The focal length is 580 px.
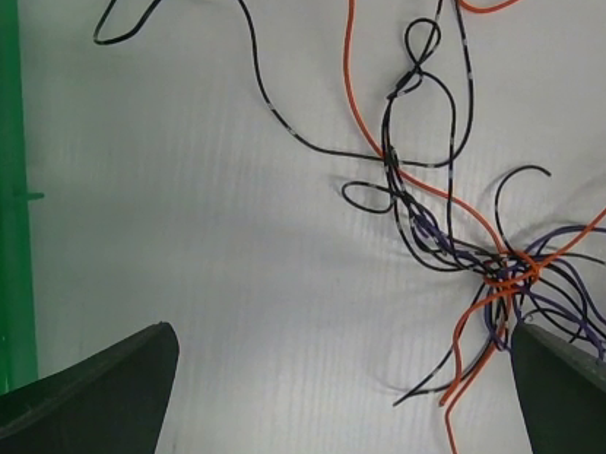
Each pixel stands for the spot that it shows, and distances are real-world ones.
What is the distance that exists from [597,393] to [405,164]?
0.16m

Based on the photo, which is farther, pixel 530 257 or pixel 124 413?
pixel 530 257

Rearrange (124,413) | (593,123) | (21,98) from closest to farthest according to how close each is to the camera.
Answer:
(124,413)
(21,98)
(593,123)

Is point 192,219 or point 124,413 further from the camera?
point 192,219

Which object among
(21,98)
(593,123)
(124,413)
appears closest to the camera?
(124,413)

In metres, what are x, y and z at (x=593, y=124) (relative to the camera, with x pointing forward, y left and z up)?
(0.248, -0.129, 0.046)

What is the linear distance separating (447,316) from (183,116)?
0.461 ft

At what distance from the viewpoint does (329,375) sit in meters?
0.25

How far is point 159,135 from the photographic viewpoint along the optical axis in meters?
0.23

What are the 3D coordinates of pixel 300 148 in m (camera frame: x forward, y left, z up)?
(0.238, 0.001, 0.032)

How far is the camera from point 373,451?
0.26 m

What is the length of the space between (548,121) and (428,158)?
5.6 cm

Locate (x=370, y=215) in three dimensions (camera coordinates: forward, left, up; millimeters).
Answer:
(244, -29, 5)

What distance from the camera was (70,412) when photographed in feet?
0.31

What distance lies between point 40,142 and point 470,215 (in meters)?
0.18

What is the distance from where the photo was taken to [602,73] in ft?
0.81

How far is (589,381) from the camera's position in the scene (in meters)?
0.10

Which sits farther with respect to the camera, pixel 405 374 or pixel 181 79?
pixel 405 374

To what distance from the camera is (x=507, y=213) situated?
249 mm

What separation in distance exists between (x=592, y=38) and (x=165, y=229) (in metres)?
0.20

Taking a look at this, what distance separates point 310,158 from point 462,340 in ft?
0.35

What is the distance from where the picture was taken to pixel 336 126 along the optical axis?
0.24m

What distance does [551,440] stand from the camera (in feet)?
0.37
